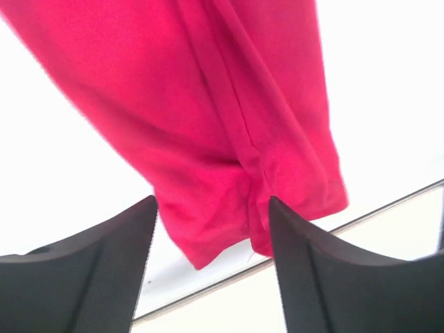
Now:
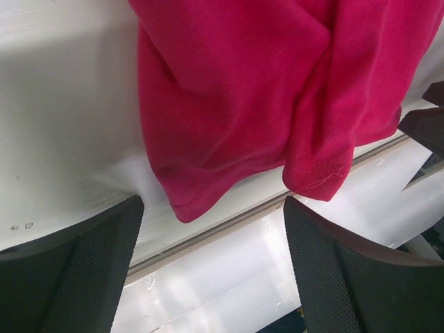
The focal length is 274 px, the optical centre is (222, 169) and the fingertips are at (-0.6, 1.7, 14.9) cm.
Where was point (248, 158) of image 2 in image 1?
[226, 232]
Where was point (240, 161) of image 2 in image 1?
[220, 233]
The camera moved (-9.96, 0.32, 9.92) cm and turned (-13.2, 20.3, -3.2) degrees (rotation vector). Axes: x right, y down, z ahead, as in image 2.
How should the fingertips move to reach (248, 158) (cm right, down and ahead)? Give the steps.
Match in image 1: (226, 232)
Lens distortion: small
Corrected for the turn = (226, 232) rotated by (13.2, -20.3, 3.2) degrees = (124, 166)
Disparity in x = 124 - 248 = -124 px
Pixels from centre = 124 - 222 = -98 px
Depth = (focal length × move right - pixels from centre × move ahead) / disparity = (274 × (-9.96) - (-98) × 9.92) / (-124) = (-2729.04 - (-972.16)) / (-124) = -1756.88 / (-124) = 14.2 cm
Right of the camera = (x - centre x) × depth / focal length = (248 - 222) × 14.2 / 274 = 1.3 cm
Down from the camera = (y - centre y) × depth / focal length = (158 - 169) × 14.2 / 274 = -0.6 cm
From the fingertips = (right, down, depth) - fingertips = (1.3, -0.6, 14.2) - (-0.6, 1.7, 14.9) = (1.9, -2.3, -0.7) cm
Would the fingertips close on that exact spot? no
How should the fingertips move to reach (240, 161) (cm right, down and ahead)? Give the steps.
Match in image 1: (220, 233)
Lens distortion: small
Corrected for the turn = (220, 233) rotated by (13.2, -20.3, 3.2) degrees = (117, 167)
Disparity in x = 117 - 240 = -123 px
Pixels from centre = 117 - 222 = -105 px
Depth = (focal length × move right - pixels from centre × move ahead) / disparity = (274 × (-9.96) - (-105) × 9.92) / (-123) = (-2729.04 - (-1041.6)) / (-123) = -1687.44 / (-123) = 13.7 cm
Right of the camera = (x - centre x) × depth / focal length = (240 - 222) × 13.7 / 274 = 0.9 cm
Down from the camera = (y - centre y) × depth / focal length = (161 - 169) × 13.7 / 274 = -0.4 cm
From the fingertips = (right, down, depth) - fingertips = (0.9, -0.4, 13.7) - (-0.6, 1.7, 14.9) = (1.5, -2.1, -1.2) cm
Would the fingertips close on that exact spot? no
